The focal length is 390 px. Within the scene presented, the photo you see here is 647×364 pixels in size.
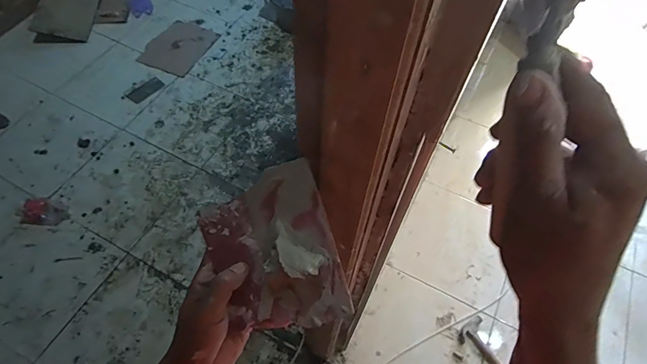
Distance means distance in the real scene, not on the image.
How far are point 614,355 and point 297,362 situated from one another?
1184mm

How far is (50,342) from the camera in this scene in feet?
4.482

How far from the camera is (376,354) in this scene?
4.709 feet

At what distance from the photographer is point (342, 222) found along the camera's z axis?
507 millimetres

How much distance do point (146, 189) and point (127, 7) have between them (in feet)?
4.100

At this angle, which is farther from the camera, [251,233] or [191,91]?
[191,91]

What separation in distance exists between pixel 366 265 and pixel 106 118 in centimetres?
168.8

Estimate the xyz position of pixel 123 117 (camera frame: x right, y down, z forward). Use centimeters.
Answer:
(-97.4, -31.4, 188.9)

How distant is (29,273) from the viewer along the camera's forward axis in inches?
58.24

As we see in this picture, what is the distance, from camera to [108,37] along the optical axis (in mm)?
2150

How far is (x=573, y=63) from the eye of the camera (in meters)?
0.204

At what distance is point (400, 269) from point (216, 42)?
1596mm

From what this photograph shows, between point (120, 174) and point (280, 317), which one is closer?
point (280, 317)

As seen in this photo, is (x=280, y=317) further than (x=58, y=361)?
No

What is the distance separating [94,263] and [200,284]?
4.514 feet

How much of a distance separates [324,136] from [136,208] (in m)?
1.528

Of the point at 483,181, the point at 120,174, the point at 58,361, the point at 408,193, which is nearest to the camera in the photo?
the point at 483,181

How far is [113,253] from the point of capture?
1.548 metres

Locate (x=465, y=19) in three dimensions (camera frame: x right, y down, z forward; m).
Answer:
(0.102, -0.116, 0.277)

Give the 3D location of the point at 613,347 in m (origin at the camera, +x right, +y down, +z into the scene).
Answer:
(1.087, 0.619, 1.451)

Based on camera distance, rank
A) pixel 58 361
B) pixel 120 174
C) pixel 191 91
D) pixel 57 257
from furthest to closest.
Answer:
1. pixel 191 91
2. pixel 120 174
3. pixel 57 257
4. pixel 58 361

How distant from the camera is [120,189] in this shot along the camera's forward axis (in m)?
1.701

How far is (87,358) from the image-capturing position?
4.442 feet
